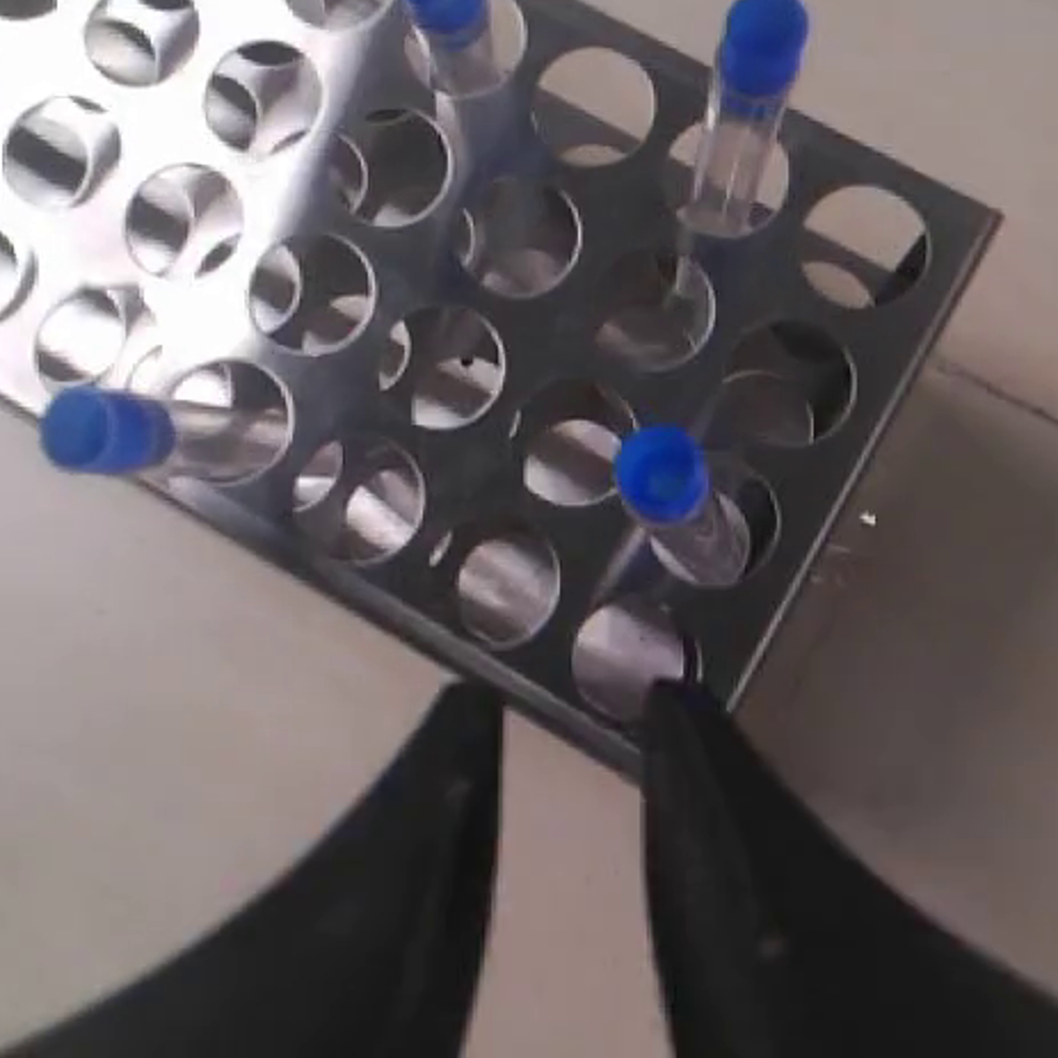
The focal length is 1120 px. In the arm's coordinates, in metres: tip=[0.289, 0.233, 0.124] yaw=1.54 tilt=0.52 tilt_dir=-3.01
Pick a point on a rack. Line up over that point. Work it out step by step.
Rack: at (876, 410)
Where the gripper would land: (602, 723)
Offset right in the image ≈ 0.044 m
Offset up in the image ≈ 0.049 m
Image right, in the arm's axes = (cos(yaw), sin(yaw)) = (cos(1.54), sin(1.54)) = (0.031, 1.000)
Image up, in the arm's axes = (-sin(yaw), cos(yaw)) = (-1.000, 0.031)
Move = offset right * image right + offset up * image up = 0.044 * (0.031, 1.000) + 0.049 * (-1.000, 0.031) = (-0.048, 0.046) m
New position = tip + move = (0.289, 0.233) + (-0.048, 0.046) = (0.241, 0.279) m
Distance to move = sqrt((-0.048)^2 + 0.046^2) = 0.066 m
Lined up before the move (within 0.02 m)? 0.066 >= 0.02, so no
